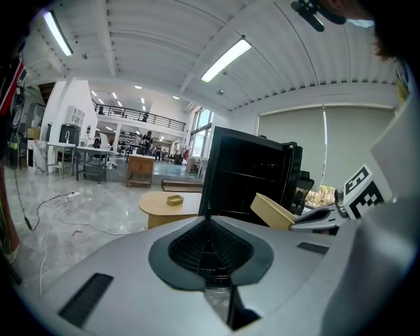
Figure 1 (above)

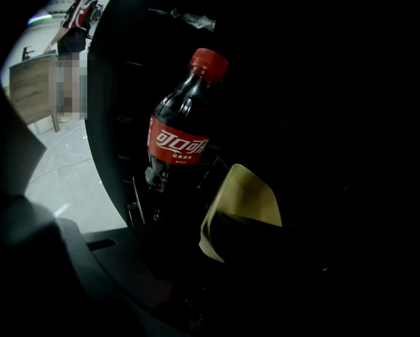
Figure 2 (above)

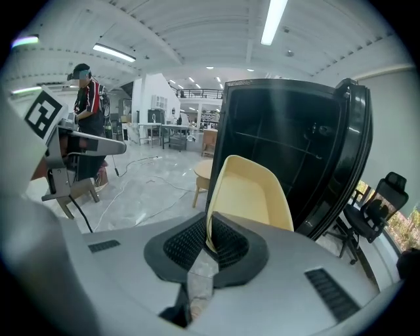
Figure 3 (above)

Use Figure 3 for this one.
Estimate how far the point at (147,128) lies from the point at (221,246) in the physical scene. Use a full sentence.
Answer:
The point at (147,128) lies at a distance from the point at (221,246) of about 13.8 ft.
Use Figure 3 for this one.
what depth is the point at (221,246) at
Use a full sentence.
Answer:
In camera coordinates, the point at (221,246) has a depth of 0.3 ft.
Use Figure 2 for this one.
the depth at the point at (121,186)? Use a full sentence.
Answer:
In camera coordinates, the point at (121,186) has a depth of 0.6 ft.
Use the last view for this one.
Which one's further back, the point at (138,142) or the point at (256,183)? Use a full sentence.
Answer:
Between the point at (138,142) and the point at (256,183), the greater distance from the camera belongs to the point at (138,142).
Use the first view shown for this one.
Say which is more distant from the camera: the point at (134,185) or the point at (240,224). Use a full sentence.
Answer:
Measured from the camera, the farther of the point at (134,185) and the point at (240,224) is the point at (134,185).
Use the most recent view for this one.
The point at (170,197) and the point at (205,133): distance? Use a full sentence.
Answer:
Going straight from the point at (170,197) to the point at (205,133) covers 5.9 ft.
